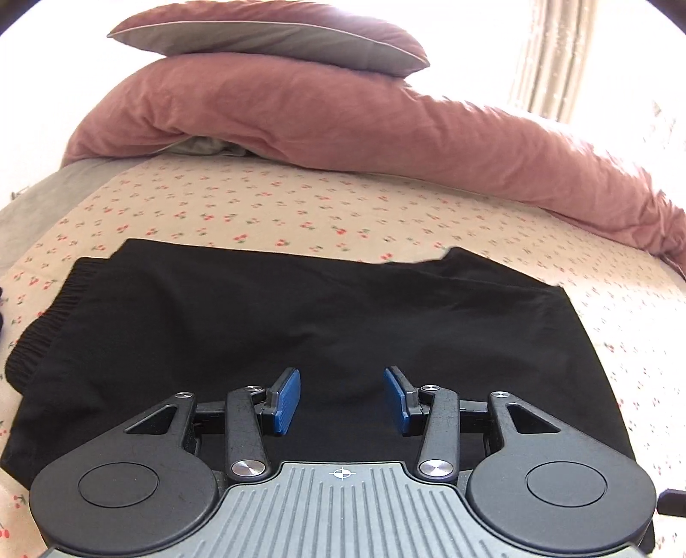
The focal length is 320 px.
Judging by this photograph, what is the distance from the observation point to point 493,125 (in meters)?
0.455

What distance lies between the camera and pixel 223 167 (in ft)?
1.555

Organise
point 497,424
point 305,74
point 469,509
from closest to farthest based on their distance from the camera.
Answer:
point 469,509
point 497,424
point 305,74

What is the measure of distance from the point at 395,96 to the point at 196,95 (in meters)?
0.330

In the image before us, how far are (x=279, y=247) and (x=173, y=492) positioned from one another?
11.40 inches

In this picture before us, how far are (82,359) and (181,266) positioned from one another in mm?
104

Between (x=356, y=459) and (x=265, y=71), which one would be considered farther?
(x=265, y=71)

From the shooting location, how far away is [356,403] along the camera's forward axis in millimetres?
186

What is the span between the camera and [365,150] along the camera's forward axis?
0.463 metres

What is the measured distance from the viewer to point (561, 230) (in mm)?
521

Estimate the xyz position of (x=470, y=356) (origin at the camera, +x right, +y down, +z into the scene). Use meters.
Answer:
(0.095, 0.043, 0.227)

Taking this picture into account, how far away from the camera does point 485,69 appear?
1801mm

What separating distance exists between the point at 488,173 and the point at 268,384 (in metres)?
0.501

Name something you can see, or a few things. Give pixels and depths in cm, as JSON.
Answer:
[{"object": "black pants", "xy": [274, 326], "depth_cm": 21.1}]

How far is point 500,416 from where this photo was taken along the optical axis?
0.078m

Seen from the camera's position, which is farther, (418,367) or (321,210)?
(321,210)

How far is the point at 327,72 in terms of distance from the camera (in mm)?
444

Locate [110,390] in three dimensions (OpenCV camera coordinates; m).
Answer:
(-0.149, 0.059, 0.159)
